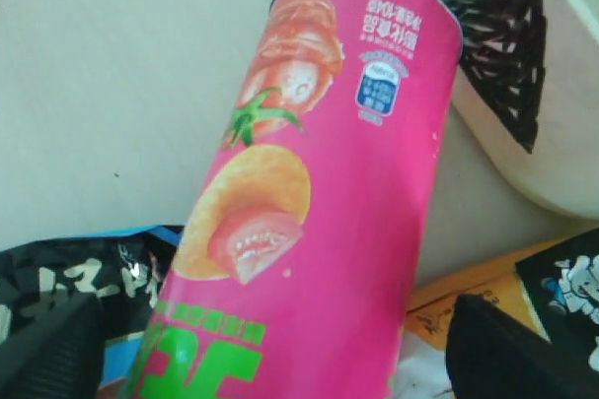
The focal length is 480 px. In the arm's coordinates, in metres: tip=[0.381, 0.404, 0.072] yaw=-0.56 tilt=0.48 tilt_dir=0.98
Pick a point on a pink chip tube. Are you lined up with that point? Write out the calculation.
Pink chip tube: pixel (306, 258)
Spot straight below the gripper: (282, 325)
Offset right in the image ~ 0.005 m
Offset up in the image ~ 0.017 m
Image right, in the arm's axes = (cos(yaw), sin(yaw)) = (cos(-0.56), sin(-0.56)) = (0.847, -0.531)
Image up, in the arm's axes = (-sin(yaw), cos(yaw)) = (0.531, 0.847)
Move = offset right * image right + offset up * image up = 0.005 * (0.847, -0.531) + 0.017 * (0.531, 0.847) = (0.013, 0.012) m
Target = tip + move = (0.381, 0.404) + (0.013, 0.012) = (0.394, 0.416) m
Length of the move = sqrt(0.013**2 + 0.012**2) = 0.018 m
Lined up (within 0.02 m)? 0.018 < 0.02, so yes
